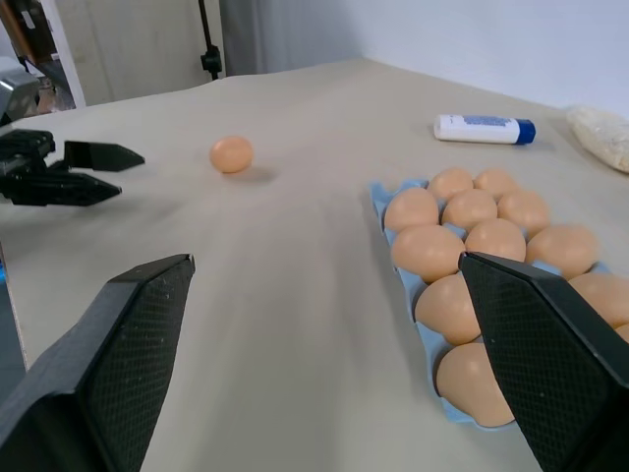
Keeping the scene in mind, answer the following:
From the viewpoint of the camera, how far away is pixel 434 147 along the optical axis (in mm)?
517

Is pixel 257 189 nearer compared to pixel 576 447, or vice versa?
pixel 576 447

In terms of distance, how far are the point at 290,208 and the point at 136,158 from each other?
0.568 ft

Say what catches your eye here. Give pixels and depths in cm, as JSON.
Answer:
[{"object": "loose egg", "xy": [233, 153], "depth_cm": 42.8}]

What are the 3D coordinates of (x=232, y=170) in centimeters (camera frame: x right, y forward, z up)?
(-8.6, 43.5, 7.1)

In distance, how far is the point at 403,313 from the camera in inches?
10.94

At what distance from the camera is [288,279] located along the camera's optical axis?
0.303 metres

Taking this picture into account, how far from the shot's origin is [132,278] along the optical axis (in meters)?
0.076

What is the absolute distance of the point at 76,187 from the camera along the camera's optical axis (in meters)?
0.335

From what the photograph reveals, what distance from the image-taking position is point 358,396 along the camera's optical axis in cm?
22.3

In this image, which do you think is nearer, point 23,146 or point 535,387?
point 535,387

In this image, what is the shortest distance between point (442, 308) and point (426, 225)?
0.070 m

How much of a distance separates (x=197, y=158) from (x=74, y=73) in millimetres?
756

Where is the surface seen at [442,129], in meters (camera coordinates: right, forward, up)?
(0.182, 0.524, 0.142)

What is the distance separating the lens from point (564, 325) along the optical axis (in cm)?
6.4

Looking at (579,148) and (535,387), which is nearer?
(535,387)

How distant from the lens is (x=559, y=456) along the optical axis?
0.210ft

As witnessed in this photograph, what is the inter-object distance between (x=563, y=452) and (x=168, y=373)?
0.075 meters
